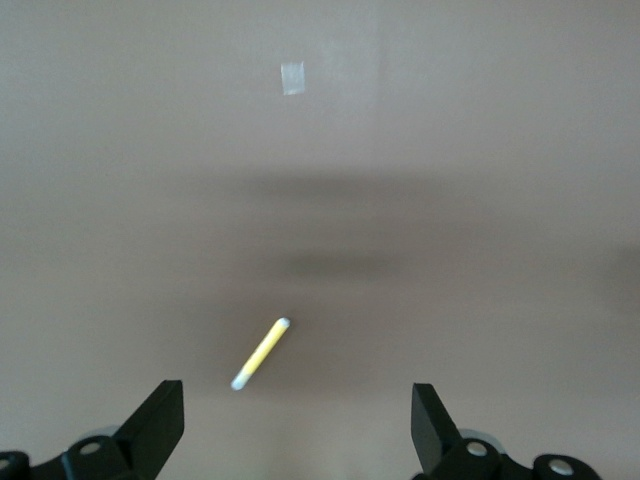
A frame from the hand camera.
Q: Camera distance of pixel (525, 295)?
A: Approx. 49.0 cm.
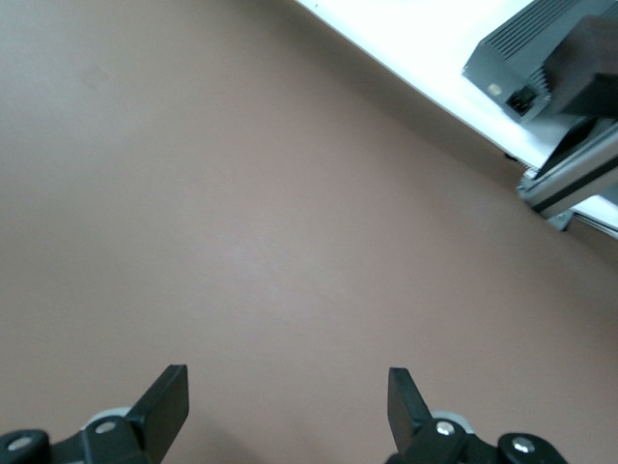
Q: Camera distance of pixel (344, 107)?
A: Approx. 46.4 cm.
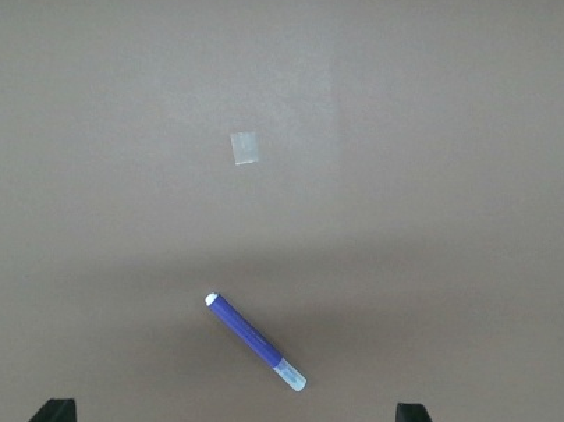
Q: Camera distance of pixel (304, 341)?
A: Approx. 54.8 cm.
